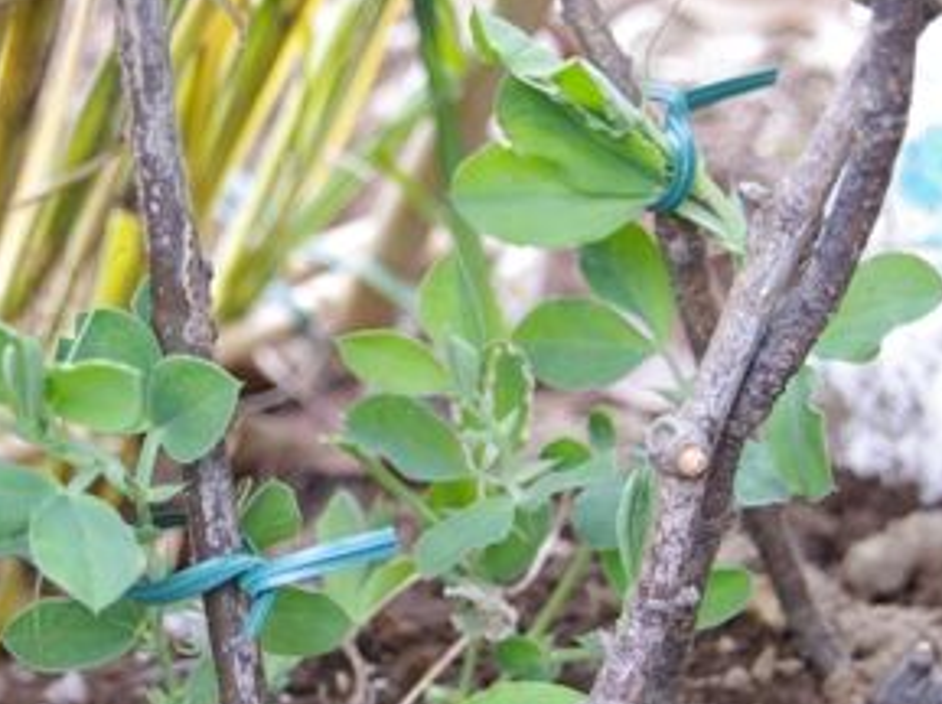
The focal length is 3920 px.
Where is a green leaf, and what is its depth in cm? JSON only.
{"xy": [542, 200], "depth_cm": 58.4}
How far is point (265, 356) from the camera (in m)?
0.874
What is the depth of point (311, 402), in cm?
87.6
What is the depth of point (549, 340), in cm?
62.0
